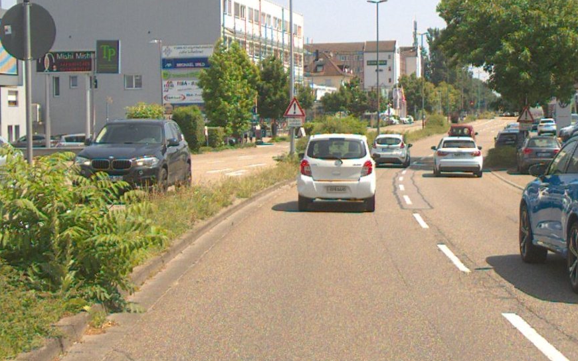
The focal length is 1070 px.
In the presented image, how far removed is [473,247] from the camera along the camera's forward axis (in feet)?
48.8

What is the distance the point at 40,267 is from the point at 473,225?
421 inches

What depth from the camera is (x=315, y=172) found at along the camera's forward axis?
21.3 m

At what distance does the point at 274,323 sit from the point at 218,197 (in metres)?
13.3

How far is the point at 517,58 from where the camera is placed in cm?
4589

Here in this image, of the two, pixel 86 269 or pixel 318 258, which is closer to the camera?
pixel 86 269

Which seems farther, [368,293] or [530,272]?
[530,272]

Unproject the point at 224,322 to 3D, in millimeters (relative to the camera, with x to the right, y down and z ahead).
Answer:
(-516, 1102, 8773)

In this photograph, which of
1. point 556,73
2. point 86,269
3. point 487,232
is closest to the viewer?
point 86,269

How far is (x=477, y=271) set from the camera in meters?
12.2

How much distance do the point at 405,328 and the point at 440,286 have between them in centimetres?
255

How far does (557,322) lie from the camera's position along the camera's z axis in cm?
882

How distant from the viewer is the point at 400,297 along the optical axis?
10173 millimetres

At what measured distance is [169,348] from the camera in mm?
7856

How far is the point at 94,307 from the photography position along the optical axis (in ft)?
28.7

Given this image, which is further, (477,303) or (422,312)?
(477,303)

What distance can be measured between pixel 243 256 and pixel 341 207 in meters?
9.07

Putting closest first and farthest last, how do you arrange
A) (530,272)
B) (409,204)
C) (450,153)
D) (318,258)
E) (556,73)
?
(530,272) < (318,258) < (409,204) < (450,153) < (556,73)

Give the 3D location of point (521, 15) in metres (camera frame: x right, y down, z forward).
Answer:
(9.96, -6.76, 45.55)

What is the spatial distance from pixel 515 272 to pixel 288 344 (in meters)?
4.89

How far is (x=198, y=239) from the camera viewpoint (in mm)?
15616

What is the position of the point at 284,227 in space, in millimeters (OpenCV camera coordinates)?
(-71, 747, 17714)

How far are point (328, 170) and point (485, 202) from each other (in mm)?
4829
